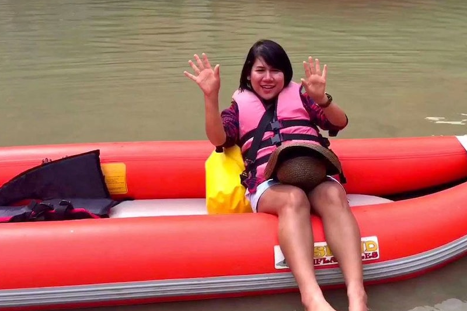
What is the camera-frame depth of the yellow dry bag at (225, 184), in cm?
213.9
